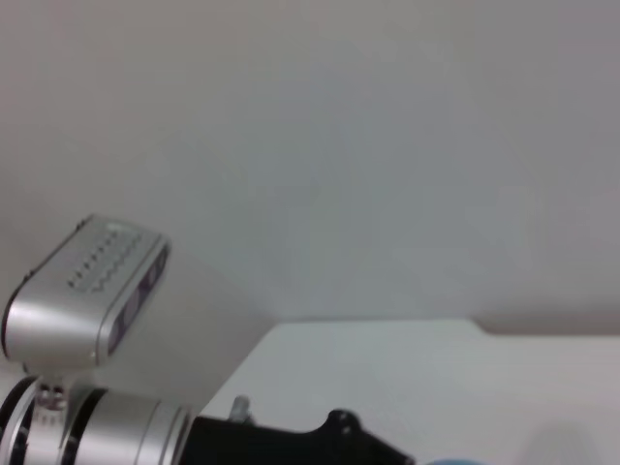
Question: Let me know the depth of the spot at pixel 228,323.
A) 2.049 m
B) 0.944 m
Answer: B) 0.944 m

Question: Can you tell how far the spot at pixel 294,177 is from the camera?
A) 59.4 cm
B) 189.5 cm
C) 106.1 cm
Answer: A) 59.4 cm

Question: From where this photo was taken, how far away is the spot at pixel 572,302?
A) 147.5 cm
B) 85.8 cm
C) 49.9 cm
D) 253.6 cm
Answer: C) 49.9 cm

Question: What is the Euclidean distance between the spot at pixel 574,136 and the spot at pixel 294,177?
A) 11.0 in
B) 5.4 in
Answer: A) 11.0 in

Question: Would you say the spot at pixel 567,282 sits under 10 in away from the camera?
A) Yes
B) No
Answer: B) No

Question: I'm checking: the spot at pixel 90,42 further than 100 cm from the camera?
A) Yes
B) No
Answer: B) No

